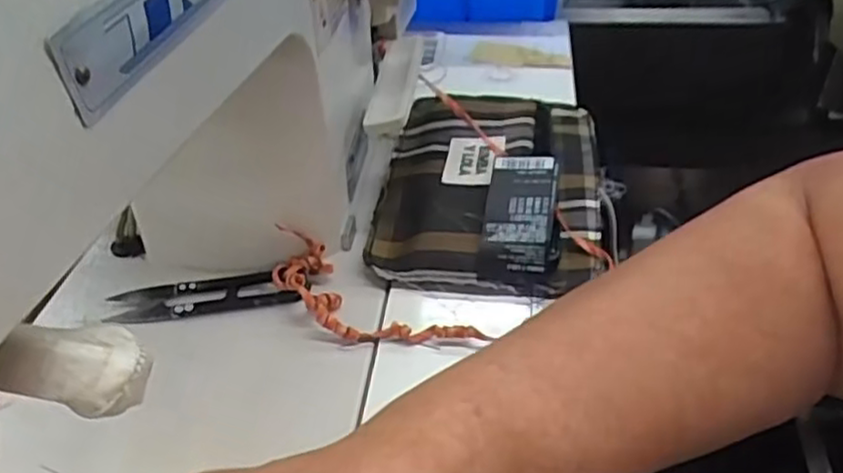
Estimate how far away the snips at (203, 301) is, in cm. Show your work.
Edge pixels: (102, 319), (295, 291)
Actual span ≈ 10.1 cm
Span in pixels = √((295 - 102)² + (319 - 291)²) = 195 px
Focal length ≈ 720 px
Distance from the camera = focal length · actual span / span in pixels = 720 · 10.1 / 195 = 37.3 cm
